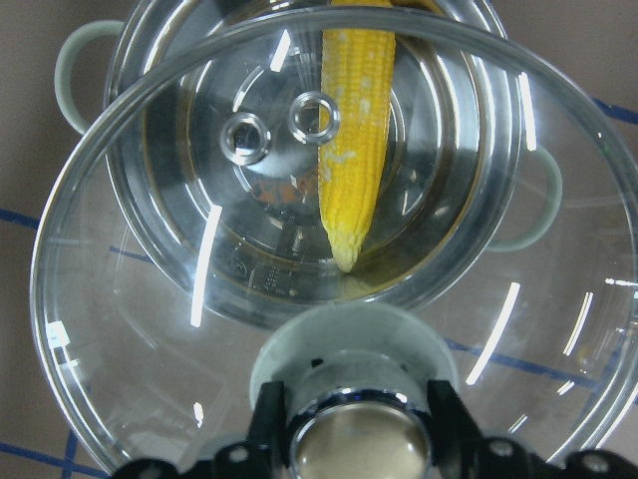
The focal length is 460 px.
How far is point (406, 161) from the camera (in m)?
0.355
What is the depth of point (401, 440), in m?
0.131
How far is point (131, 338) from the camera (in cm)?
40.1
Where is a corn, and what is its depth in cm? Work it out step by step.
Position in the image: (357, 65)
Endpoints: (319, 149), (385, 152)
Size in pixels = √((385 - 319)² + (152 - 149)²) = 66 px
Real size ≈ 4.4 cm
Distance = focal length · real size / size in pixels = 460 · 4.4 / 66 = 30.7 cm
